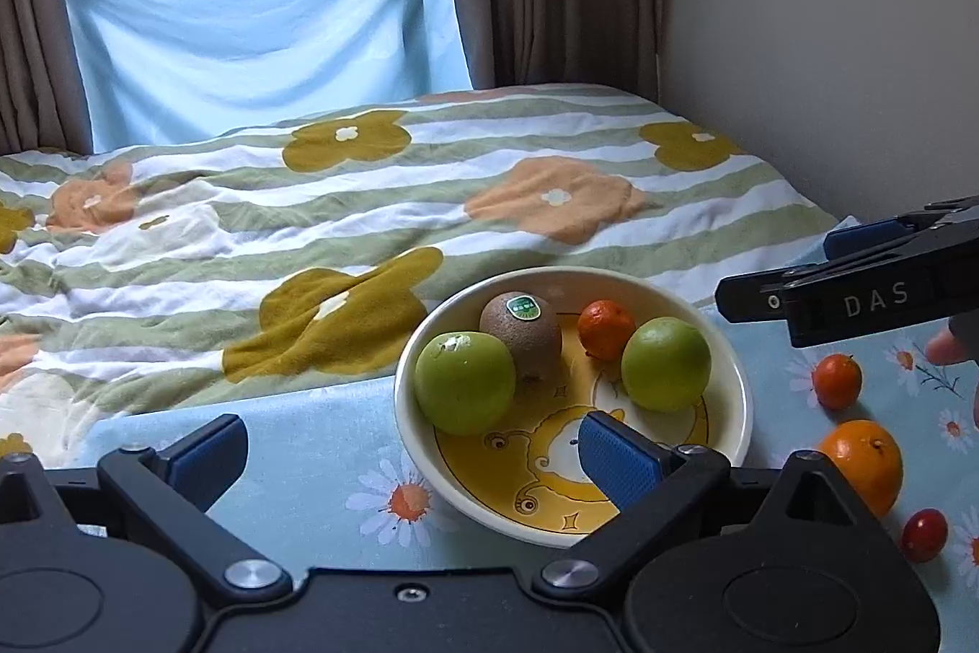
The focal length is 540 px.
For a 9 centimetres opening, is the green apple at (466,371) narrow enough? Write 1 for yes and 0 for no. 1
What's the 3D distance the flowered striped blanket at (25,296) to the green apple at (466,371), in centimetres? Around 89.7 centimetres
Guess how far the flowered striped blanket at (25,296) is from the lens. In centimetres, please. Around 79.4 centimetres
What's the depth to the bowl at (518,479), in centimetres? Around 26.7 centimetres
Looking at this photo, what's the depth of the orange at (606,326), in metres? Around 0.306 metres
